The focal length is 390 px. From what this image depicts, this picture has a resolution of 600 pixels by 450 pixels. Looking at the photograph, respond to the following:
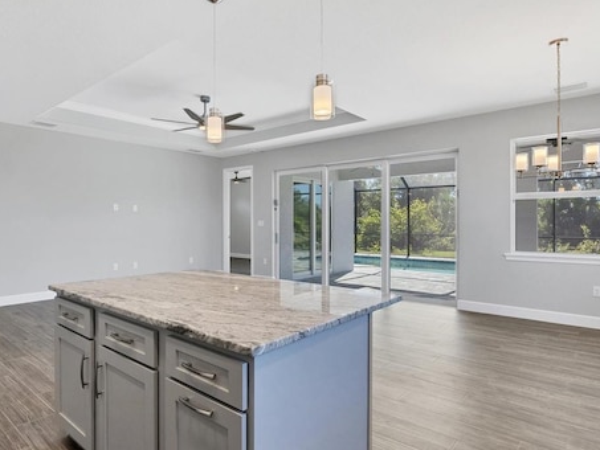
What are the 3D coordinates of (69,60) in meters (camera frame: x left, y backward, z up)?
(1.98, -3.18, 1.42)

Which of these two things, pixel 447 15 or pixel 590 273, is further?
pixel 590 273

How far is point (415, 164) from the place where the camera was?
597cm

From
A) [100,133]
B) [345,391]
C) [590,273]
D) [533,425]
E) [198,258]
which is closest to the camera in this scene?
[345,391]

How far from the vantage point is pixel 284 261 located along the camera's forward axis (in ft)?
24.5

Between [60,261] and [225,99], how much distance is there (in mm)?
3612

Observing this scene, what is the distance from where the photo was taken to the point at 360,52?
3389 millimetres

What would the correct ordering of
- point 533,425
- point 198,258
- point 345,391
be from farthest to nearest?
point 198,258
point 533,425
point 345,391

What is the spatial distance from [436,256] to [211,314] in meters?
5.00

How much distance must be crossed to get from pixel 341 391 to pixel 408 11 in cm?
252

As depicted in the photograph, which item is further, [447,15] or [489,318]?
[489,318]

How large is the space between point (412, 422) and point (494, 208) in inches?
141

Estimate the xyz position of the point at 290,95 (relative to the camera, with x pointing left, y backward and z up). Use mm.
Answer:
(136, -5024, 1660)

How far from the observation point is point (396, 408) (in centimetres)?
262

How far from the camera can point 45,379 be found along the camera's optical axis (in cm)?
285

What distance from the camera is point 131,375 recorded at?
1540 mm

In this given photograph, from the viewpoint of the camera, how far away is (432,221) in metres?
5.89

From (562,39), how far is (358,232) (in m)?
3.73

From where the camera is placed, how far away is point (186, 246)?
7690 mm

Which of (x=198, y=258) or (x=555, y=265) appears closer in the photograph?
(x=555, y=265)

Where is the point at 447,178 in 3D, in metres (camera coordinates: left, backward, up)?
(-2.05, -5.76, 0.67)

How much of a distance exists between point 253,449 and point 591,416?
2.45 meters

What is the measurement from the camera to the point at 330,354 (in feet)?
4.87
